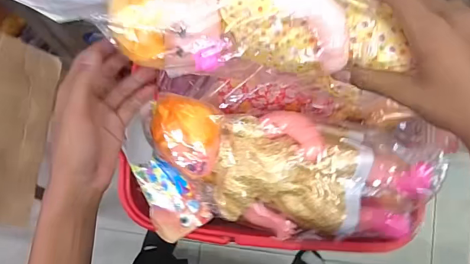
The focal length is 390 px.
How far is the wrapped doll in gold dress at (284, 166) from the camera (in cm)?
45.7
